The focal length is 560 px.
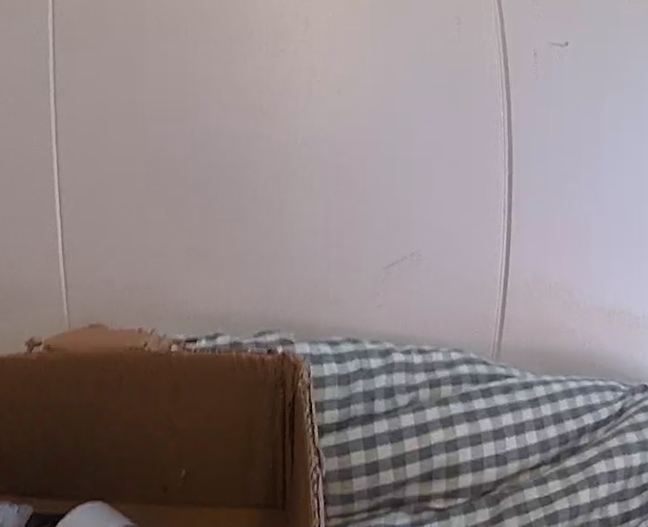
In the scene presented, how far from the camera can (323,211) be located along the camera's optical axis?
47.9cm

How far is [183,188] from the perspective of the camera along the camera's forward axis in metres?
0.463

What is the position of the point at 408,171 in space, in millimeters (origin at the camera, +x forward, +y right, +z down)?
(481, 74, -81)

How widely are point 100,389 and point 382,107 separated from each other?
1.057 ft

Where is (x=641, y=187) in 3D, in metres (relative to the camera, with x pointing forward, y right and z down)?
(0.506, 0.326, -0.096)

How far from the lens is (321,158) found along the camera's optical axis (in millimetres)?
473

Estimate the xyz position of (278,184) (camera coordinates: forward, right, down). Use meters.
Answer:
(0.472, -0.036, -0.067)

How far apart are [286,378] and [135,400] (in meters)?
0.102

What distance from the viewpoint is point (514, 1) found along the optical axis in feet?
1.543

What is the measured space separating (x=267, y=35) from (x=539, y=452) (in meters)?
0.392

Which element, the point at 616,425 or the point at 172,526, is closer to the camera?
the point at 172,526

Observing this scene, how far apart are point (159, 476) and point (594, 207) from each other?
46.1 cm

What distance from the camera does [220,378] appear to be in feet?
1.118

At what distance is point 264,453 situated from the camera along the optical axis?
1.212 ft

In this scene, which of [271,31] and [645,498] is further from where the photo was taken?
[271,31]

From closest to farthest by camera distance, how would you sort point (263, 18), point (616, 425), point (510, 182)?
1. point (616, 425)
2. point (263, 18)
3. point (510, 182)

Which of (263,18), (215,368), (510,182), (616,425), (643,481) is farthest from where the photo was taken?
(510,182)

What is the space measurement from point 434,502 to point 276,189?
27.7cm

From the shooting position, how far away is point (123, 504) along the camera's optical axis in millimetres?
385

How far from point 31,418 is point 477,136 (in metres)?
0.431

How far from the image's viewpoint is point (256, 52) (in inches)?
17.89

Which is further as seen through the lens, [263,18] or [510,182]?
[510,182]

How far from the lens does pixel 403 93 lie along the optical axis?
1.550 ft
